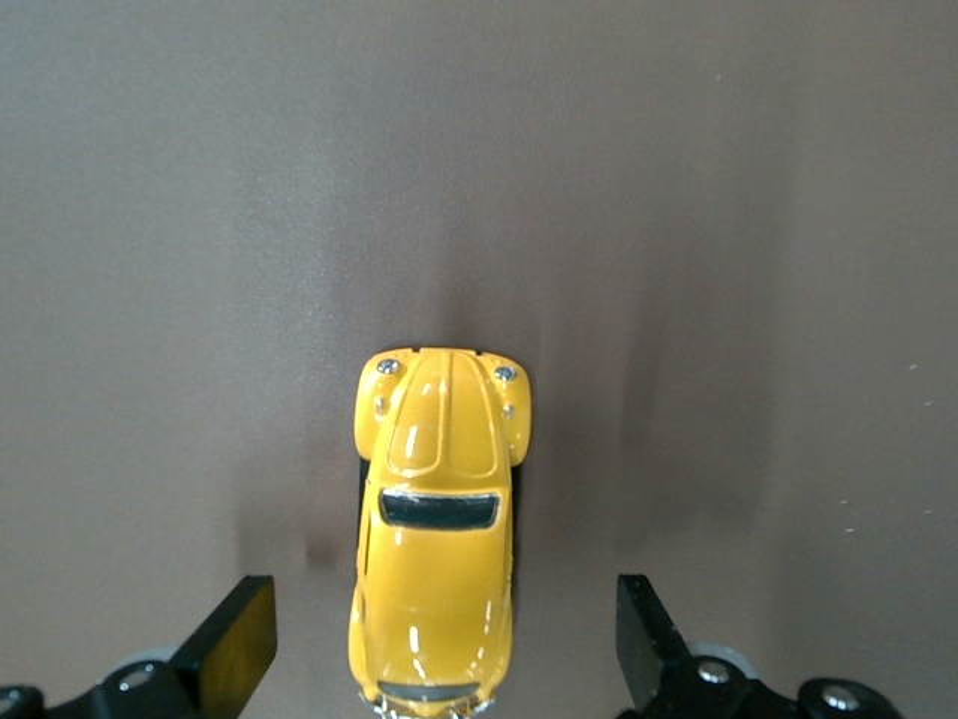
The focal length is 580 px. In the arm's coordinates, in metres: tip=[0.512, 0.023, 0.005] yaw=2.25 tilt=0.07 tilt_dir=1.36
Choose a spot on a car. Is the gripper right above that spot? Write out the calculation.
Car: at (439, 525)
Going straight down, the gripper lands at: (447, 585)
Gap right in the picture ≈ -0.001 m
Gap up in the picture ≈ 0.025 m
Picture right, in the arm's axes = (cos(yaw), sin(yaw)) = (cos(2.25), sin(2.25)) = (-0.628, 0.778)
Picture up, in the arm's axes = (-sin(yaw), cos(yaw)) = (-0.778, -0.628)
Move = gap right × picture right + gap up × picture up = -0.001 × (-0.628, 0.778) + 0.025 × (-0.778, -0.628) = (-0.019, -0.016) m
Target = tip + move = (0.512, 0.023) + (-0.019, -0.016) = (0.493, 0.007) m
Length of the move = √((-0.019)² + (-0.016)²) = 0.025 m
Lined up (within 0.02 m)? 0.025 ≥ 0.02, so no
